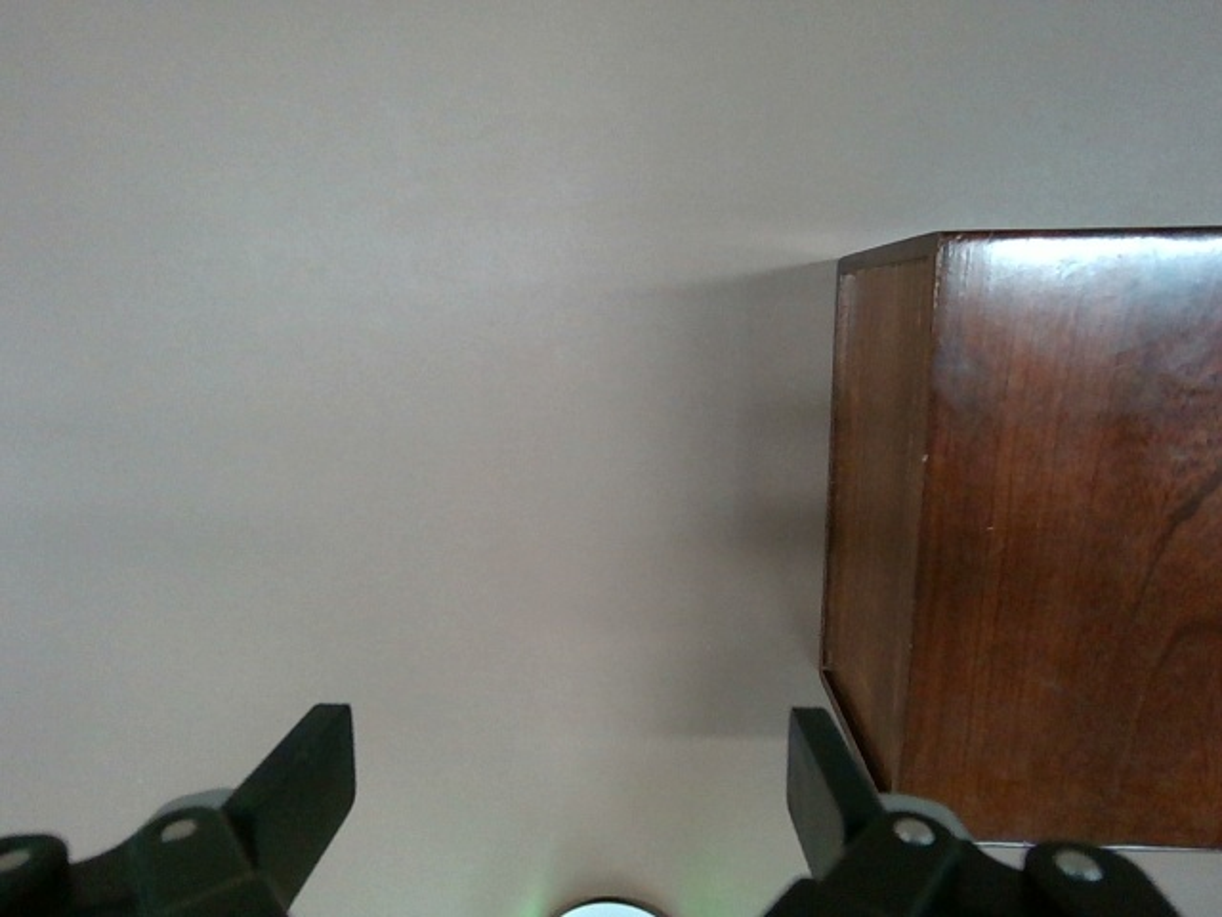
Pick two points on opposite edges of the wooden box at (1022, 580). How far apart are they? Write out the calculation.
Real size ≈ 33.7 cm
Edge pixels: (1022, 234), (1022, 839)
Apparent size = 839 - 234 = 605 px
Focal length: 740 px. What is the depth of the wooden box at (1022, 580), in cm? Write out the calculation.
Distance = focal length * real size / apparent size = 740 * 33.7 / 605 = 41.2 cm
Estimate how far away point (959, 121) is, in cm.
54.1
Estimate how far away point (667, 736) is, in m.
0.655
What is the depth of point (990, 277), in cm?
36.3
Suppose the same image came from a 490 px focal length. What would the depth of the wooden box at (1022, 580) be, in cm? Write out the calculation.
Distance = focal length * real size / apparent size = 490 * 33.7 / 605 = 27.3 cm
